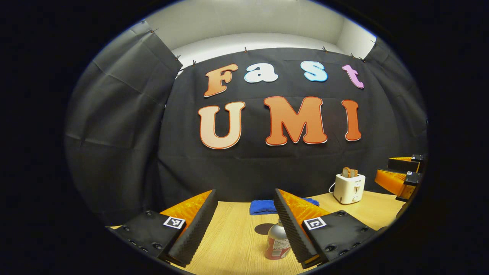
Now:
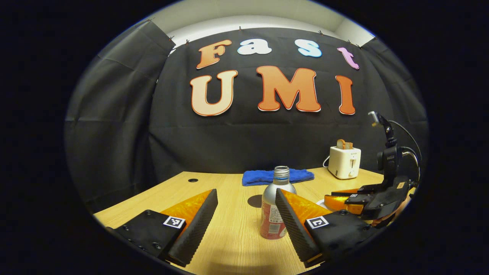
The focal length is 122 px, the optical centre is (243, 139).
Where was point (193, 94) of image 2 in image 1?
[202, 125]
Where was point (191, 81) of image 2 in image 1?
[200, 111]
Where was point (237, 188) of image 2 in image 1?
[244, 216]
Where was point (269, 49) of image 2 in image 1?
[276, 76]
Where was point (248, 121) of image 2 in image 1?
[256, 155]
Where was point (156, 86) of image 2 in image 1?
[164, 112]
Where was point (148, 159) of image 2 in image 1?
[157, 184]
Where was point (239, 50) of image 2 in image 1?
[246, 77]
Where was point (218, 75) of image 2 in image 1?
[226, 106]
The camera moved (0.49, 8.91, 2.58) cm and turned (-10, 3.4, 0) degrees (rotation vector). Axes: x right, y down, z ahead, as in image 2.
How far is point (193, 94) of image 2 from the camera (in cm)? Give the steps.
Match in image 1: (202, 125)
Lens distortion: too large to triangulate
Depth ≈ 65.8 cm
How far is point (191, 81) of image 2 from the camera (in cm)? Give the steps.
Match in image 1: (200, 111)
Lens distortion: too large to triangulate
Depth ≈ 65.6 cm
